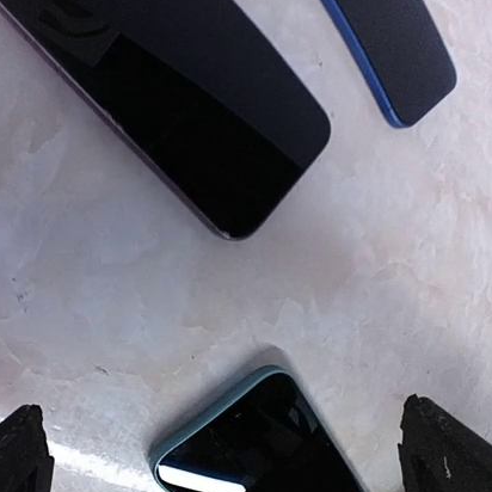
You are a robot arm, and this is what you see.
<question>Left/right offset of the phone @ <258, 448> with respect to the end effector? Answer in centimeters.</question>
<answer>right: 1.6 cm</answer>
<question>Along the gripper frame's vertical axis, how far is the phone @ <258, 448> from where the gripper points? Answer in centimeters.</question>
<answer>down: 7.2 cm</answer>
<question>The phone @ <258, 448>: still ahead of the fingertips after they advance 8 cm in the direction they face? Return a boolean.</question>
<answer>false</answer>
